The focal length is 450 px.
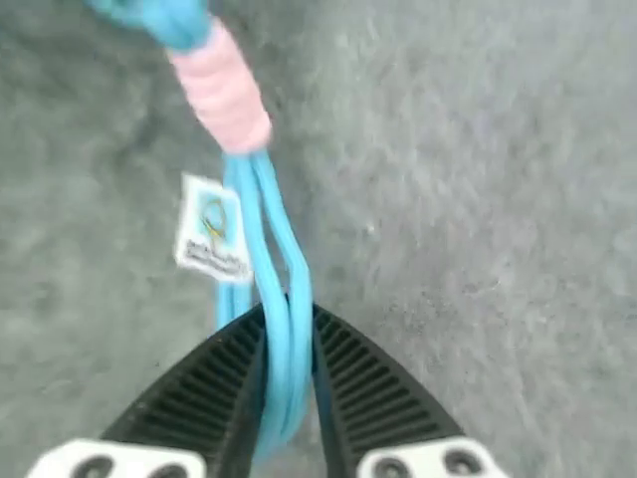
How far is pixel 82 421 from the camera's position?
5.68 inches

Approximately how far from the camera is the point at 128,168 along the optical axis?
0.158 metres

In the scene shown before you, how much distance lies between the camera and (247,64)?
0.587 feet

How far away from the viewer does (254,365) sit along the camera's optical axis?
10.5 centimetres

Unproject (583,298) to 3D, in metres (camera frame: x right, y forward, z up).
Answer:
(0.133, 0.234, -0.031)

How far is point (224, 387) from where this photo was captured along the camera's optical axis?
9.5cm

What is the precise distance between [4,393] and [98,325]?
0.032 meters

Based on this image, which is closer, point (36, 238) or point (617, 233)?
point (36, 238)

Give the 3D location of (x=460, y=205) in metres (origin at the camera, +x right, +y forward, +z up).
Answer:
(0.062, 0.212, 0.016)

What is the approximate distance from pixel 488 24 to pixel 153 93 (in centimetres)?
17.3

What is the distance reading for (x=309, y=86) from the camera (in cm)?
18.8

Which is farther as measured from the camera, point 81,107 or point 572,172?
point 572,172

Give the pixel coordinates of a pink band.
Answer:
[221,87]

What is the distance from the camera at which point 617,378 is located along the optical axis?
236 millimetres

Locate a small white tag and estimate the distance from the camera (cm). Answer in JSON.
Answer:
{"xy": [211, 240], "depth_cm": 16.4}

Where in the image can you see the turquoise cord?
(283, 229)

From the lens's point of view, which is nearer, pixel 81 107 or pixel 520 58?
pixel 81 107

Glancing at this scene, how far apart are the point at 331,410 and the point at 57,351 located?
0.332 feet

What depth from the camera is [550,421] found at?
215mm
